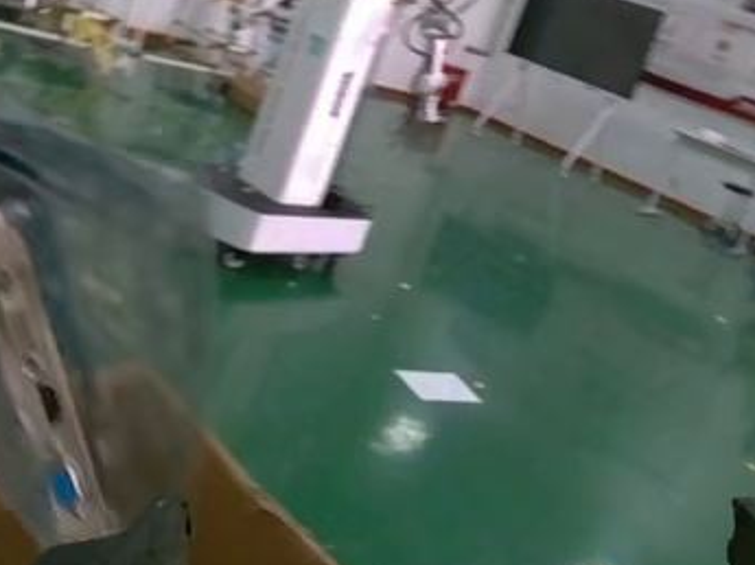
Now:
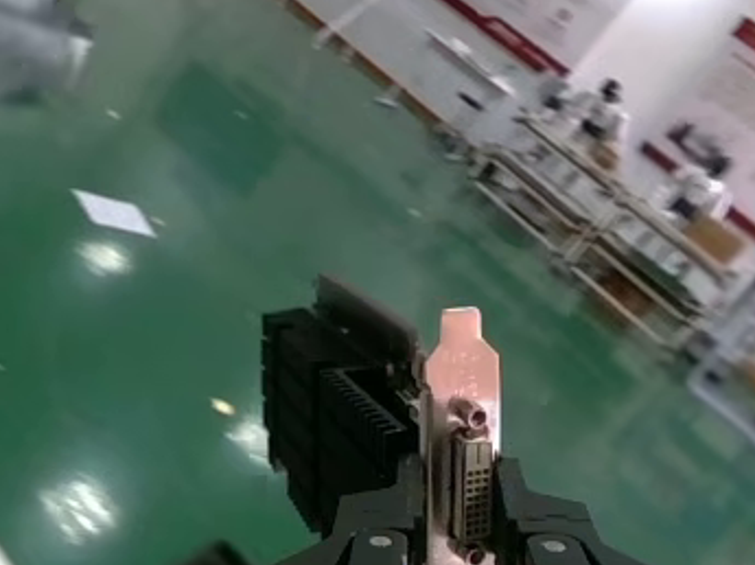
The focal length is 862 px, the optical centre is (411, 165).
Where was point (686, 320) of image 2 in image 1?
out of view
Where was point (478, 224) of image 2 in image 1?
out of view
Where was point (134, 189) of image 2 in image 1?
[446, 357]
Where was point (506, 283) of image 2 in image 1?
out of view
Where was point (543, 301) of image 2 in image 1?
out of view
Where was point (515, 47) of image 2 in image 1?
out of view
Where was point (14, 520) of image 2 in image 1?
out of view
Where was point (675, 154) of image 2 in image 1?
out of view
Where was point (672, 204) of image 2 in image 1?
out of view
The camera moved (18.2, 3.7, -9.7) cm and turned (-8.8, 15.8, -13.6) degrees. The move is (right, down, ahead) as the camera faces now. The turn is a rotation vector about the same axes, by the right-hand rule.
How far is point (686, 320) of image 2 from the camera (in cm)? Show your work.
Match in image 1: out of view, so can't triangulate
Estimated depth ≈ 662.9 cm
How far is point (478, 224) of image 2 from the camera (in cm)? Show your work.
Match in image 1: out of view, so can't triangulate
Estimated depth ≈ 625.9 cm
